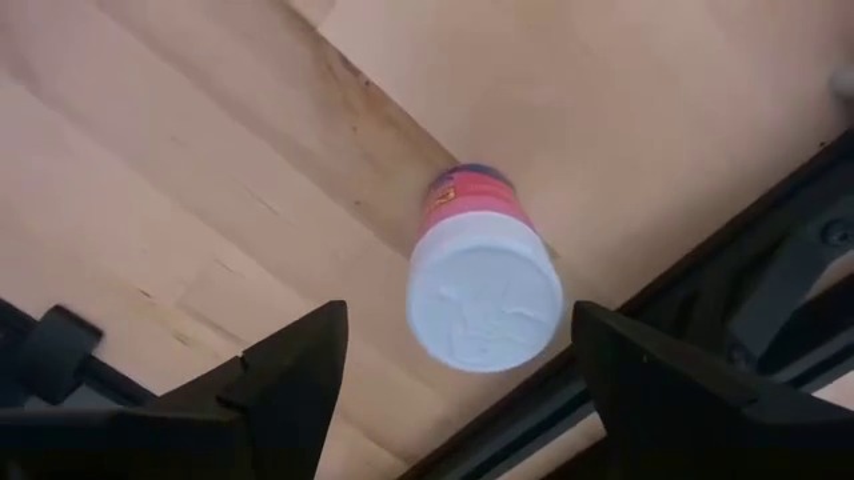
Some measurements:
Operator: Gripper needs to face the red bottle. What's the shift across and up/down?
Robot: Right by 0.1 inches / up by 0.6 inches.
